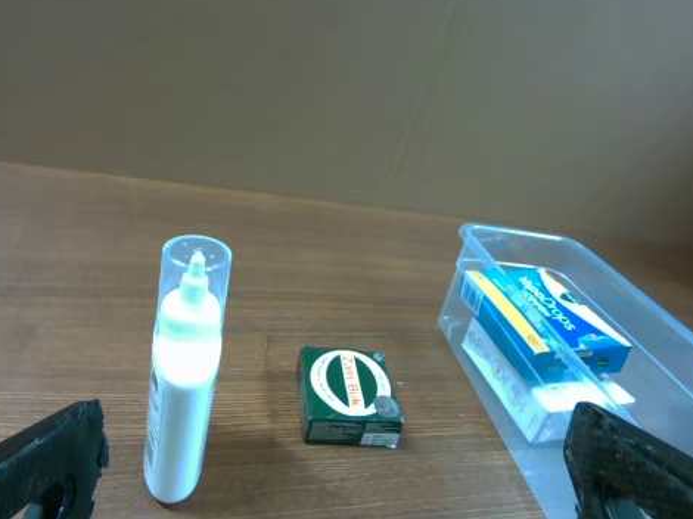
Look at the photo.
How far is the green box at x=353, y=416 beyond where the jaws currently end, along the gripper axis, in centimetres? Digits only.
15.4

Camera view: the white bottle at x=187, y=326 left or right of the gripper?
left

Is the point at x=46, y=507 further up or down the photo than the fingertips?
down

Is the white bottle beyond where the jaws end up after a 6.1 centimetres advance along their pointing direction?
yes

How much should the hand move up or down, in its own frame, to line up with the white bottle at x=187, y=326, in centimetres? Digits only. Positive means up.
-4.4

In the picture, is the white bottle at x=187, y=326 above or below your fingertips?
above

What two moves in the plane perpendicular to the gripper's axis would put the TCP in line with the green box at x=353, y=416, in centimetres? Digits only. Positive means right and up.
[0.9, -14.9]

